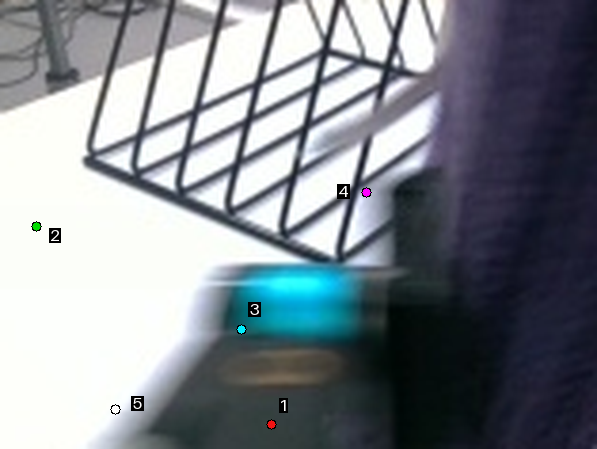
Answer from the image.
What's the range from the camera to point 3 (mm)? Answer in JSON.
{"estimate_mm": 79}

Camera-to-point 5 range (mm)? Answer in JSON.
{"estimate_mm": 296}

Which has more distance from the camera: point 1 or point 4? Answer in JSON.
{"estimate": "point 4"}

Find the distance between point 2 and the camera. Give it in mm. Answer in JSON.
{"estimate_mm": 396}

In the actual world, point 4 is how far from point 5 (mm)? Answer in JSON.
{"estimate_mm": 160}

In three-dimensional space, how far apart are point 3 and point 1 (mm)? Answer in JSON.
{"estimate_mm": 16}

